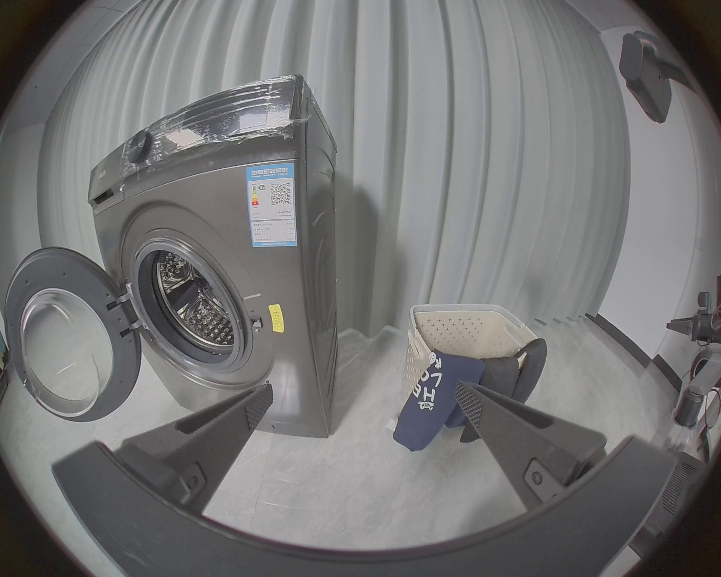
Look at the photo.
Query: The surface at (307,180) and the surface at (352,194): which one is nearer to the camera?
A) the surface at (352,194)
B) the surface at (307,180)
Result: B) the surface at (307,180)
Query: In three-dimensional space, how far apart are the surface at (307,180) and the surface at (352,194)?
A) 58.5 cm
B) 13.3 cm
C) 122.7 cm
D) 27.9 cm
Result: A) 58.5 cm
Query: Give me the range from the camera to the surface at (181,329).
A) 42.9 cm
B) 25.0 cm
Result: A) 42.9 cm
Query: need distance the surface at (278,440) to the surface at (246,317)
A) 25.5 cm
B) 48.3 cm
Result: B) 48.3 cm
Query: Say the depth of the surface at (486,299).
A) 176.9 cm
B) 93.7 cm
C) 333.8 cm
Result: B) 93.7 cm
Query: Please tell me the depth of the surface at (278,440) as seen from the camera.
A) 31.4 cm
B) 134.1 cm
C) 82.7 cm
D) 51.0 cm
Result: D) 51.0 cm
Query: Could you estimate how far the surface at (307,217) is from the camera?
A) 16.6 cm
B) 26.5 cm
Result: B) 26.5 cm
